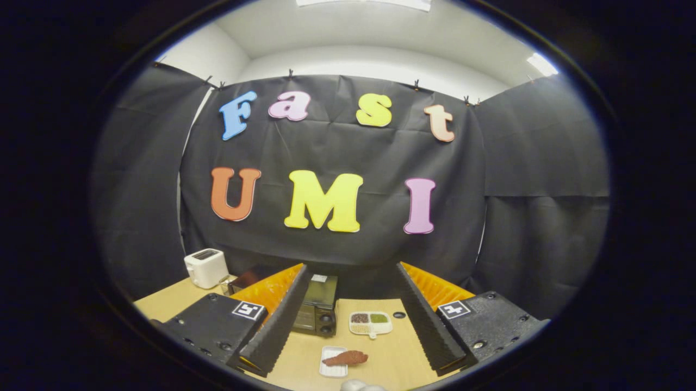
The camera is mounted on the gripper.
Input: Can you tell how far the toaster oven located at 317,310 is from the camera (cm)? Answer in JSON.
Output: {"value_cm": 36.7}
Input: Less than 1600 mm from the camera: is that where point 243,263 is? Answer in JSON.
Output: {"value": true}
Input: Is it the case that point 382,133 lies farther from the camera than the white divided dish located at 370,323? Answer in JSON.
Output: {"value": true}
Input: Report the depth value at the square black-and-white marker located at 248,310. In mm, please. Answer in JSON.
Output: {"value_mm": 57}
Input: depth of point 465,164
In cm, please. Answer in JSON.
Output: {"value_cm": 85.5}
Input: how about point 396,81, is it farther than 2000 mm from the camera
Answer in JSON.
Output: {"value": false}
